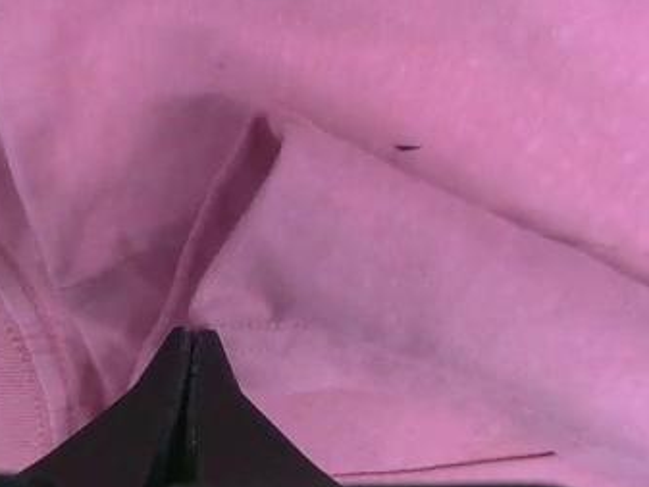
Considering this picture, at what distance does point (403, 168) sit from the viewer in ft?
0.585

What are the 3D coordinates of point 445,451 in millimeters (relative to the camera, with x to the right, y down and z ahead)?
(31, 54, 202)

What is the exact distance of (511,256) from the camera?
17.5 centimetres

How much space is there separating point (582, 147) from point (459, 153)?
3.0 cm

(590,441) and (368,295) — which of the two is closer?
(368,295)

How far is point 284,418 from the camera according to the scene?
18.8cm

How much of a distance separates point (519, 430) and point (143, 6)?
0.138 metres

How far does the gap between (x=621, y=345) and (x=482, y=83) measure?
6.9 centimetres

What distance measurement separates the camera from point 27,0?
0.137 metres

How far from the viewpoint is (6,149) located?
145mm

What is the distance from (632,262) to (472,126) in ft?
0.197

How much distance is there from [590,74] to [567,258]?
4.2 cm

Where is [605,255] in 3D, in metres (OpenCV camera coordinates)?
(0.070, 0.003, 0.201)

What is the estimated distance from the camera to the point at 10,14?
136mm

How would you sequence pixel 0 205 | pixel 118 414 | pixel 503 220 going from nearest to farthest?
pixel 118 414, pixel 0 205, pixel 503 220

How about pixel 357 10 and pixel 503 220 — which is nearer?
pixel 357 10

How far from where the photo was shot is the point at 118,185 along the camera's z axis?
6.28 inches

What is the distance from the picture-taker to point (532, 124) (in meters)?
0.182

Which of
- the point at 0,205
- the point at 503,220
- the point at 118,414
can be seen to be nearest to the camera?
the point at 118,414

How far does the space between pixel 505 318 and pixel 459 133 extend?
0.141ft

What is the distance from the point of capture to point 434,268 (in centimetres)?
16.7

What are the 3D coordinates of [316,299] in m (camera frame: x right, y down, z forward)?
(-0.002, 0.012, 0.163)

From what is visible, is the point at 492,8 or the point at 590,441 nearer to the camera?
the point at 492,8
